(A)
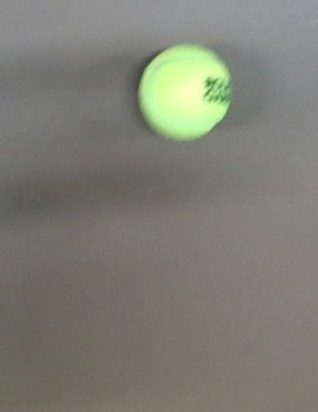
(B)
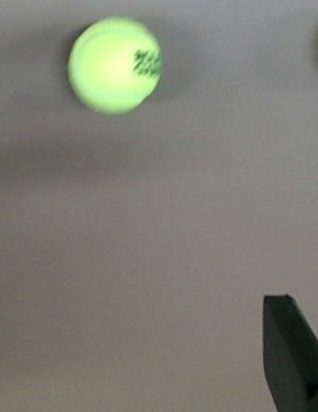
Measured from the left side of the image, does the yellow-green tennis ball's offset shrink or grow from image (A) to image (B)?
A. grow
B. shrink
B
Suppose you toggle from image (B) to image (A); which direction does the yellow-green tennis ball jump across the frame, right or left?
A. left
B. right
B
